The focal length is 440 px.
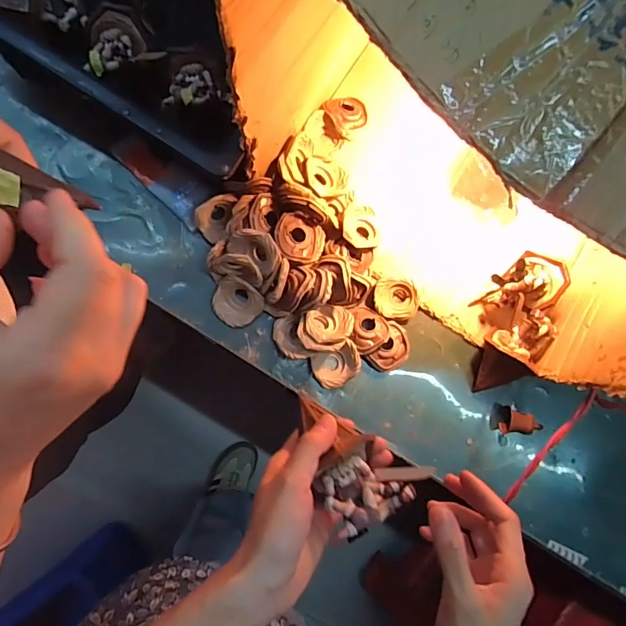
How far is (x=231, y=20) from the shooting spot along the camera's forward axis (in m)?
0.249

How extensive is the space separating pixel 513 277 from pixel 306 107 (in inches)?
10.86

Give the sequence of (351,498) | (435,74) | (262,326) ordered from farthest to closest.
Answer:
1. (262,326)
2. (351,498)
3. (435,74)

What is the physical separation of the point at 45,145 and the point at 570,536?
702 millimetres

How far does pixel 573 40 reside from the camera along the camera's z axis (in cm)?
22.0

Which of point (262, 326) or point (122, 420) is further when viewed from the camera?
point (122, 420)

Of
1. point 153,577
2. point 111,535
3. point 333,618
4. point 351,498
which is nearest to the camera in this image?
point 351,498

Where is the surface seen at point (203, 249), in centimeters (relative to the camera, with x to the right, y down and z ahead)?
(-11.4, -6.6, 45.1)

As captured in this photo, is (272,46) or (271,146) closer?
(272,46)

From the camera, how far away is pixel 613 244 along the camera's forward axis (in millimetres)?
222

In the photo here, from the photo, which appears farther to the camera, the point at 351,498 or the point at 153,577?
the point at 153,577

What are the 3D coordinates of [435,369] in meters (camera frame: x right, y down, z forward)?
(0.139, 0.064, 0.496)

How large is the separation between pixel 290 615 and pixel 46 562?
1.879 ft

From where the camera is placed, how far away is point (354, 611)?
3.441ft

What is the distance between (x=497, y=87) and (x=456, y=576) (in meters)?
0.281

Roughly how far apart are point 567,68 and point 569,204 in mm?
67

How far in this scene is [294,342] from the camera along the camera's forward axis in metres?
0.449

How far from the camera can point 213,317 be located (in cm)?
45.5

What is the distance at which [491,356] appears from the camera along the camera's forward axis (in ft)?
1.521

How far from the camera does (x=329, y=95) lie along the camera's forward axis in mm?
482

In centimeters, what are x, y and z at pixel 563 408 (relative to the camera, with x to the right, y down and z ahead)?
(27.9, 10.6, 48.5)

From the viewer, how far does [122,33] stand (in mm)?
416

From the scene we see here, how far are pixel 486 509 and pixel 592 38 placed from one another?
29.8cm
